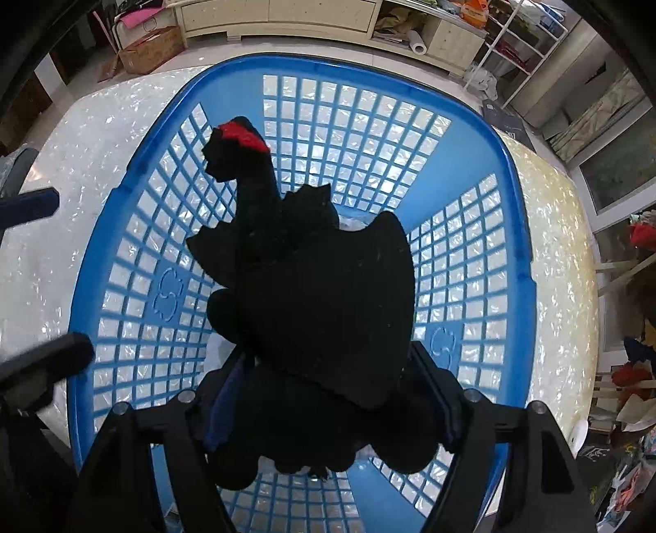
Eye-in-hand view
1. For this image, determine the depth of the spot at pixel x=255, y=263. (in cm) Roughly is fine.
8
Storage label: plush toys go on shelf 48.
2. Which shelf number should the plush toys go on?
Shelf 48
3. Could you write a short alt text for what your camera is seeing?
A gripper reaches over a plastic laundry basket with a black, bird-shaped plush toy in it.
4. The black plush bird seen at x=311, y=295 — depth? (in cm) Roughly is fine.
8
5. What's the depth of the blue basket seen at x=509, y=197 in this frame? (in cm) Roughly is fine.
10
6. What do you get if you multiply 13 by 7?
13 times 7 is 91.
7. In this picture, how far from the camera is the spot at pixel x=375, y=290? (in cm) Roughly is fine.
7
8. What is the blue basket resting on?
A table with a shiny, pale cover
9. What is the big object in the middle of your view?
It's a black plush toy shaped like a bird, with a red patch on its head.
